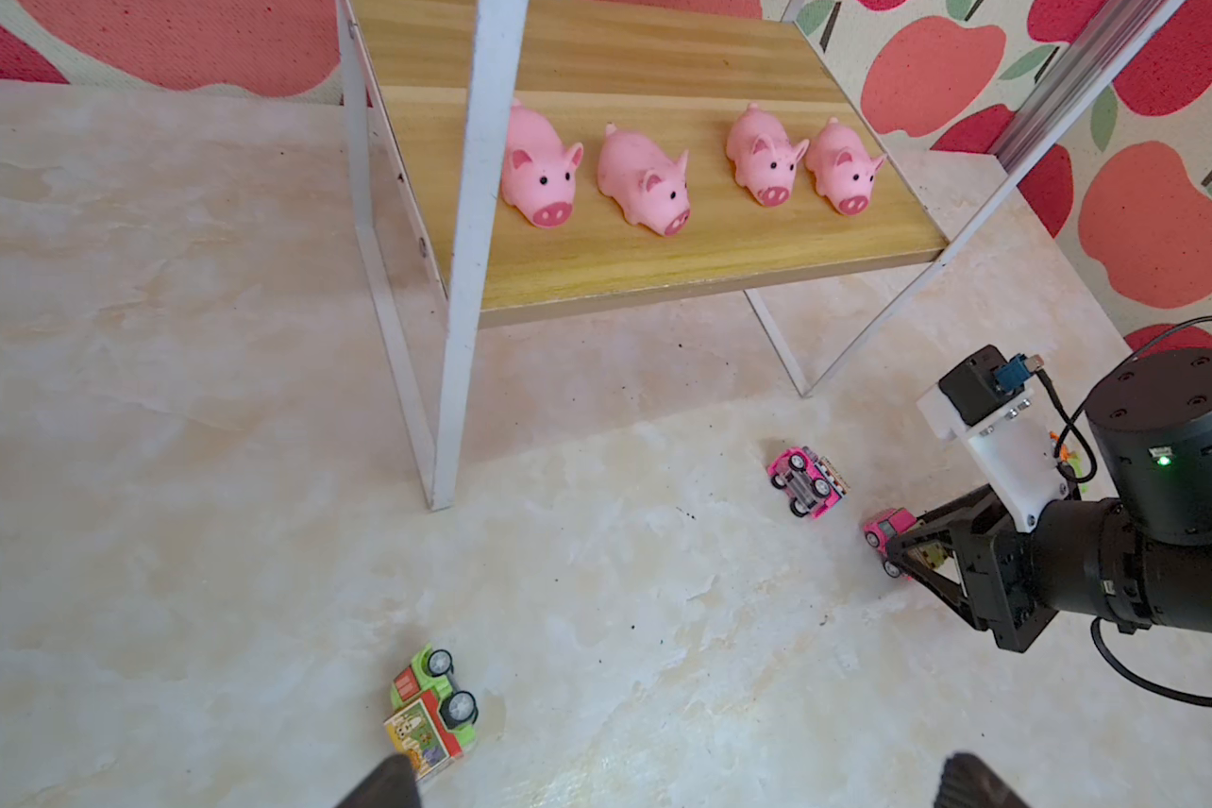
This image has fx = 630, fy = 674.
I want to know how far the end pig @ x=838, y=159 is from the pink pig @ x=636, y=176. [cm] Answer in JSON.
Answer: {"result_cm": 12.4}
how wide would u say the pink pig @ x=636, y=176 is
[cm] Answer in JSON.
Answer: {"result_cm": 4.4}
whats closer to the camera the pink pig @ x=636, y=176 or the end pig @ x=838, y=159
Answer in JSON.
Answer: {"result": "pink pig"}
